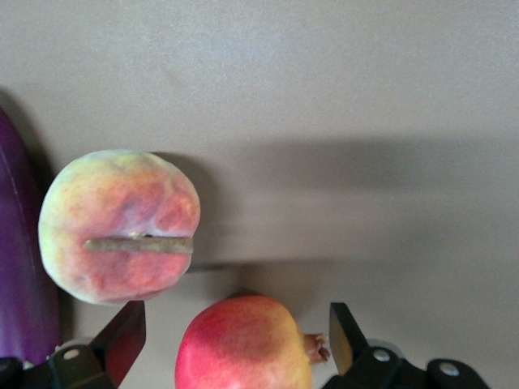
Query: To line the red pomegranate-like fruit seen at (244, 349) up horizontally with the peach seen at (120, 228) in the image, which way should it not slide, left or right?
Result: right
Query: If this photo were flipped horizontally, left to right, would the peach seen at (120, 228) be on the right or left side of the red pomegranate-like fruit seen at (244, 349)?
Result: right
